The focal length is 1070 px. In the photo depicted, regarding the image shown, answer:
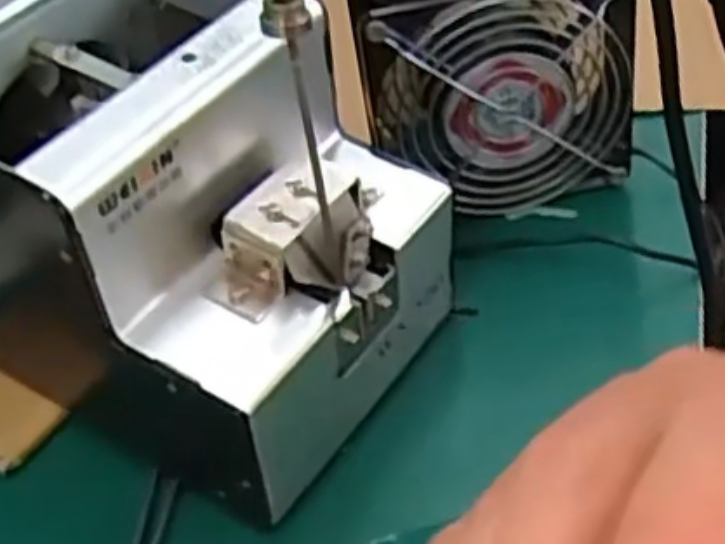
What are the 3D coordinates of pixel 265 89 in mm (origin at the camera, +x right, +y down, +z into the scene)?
(-32, -65, 385)

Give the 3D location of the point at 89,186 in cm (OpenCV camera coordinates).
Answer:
(-7.8, -2.6, 33.5)

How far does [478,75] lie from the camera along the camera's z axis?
0.454 meters

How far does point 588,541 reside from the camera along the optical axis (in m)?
0.153

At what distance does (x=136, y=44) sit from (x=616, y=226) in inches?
8.98

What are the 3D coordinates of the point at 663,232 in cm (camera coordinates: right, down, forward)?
(14.4, -1.9, 49.3)

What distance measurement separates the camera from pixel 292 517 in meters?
0.410

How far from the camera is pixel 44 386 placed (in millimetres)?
456

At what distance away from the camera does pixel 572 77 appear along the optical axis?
464 mm

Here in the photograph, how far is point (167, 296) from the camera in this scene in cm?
37.7

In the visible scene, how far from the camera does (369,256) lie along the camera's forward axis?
15.49 inches

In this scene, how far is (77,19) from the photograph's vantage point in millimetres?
418

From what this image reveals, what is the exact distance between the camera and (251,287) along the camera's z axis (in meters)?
0.383
